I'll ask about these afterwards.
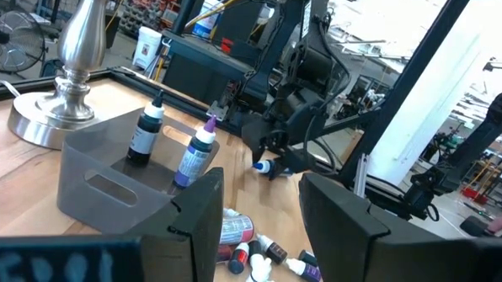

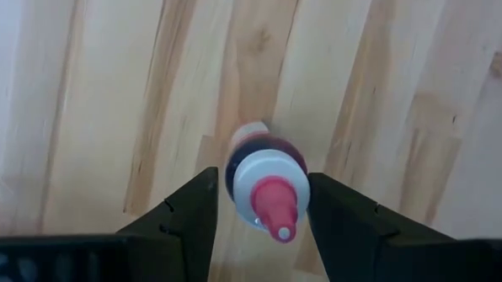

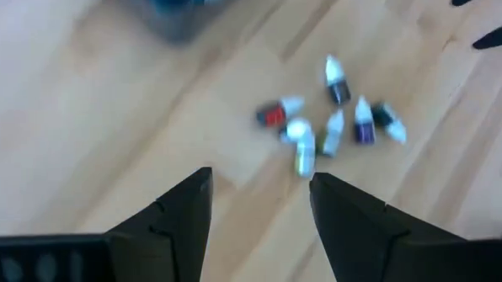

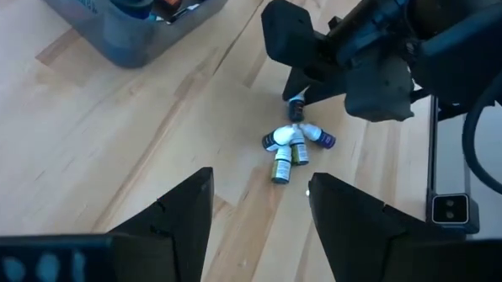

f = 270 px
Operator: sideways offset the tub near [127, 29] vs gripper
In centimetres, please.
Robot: About 9.9 centimetres to the left.
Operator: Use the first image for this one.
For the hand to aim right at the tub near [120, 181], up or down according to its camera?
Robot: Looks like down.
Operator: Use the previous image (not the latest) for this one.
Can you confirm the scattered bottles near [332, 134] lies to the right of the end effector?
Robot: yes
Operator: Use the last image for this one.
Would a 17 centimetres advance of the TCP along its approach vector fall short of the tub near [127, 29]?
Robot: no
